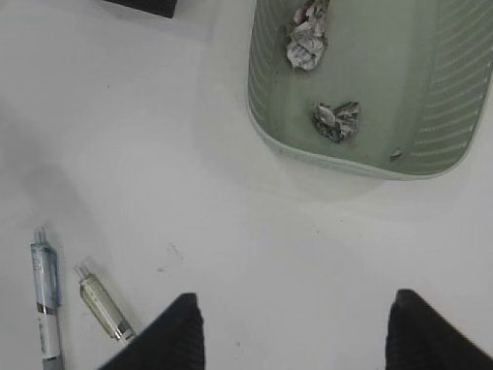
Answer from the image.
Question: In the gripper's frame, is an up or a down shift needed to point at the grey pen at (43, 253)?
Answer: down

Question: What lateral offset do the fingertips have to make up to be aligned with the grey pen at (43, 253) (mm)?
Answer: left 181 mm

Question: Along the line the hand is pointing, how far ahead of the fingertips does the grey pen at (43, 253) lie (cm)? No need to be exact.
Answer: approx. 21 cm

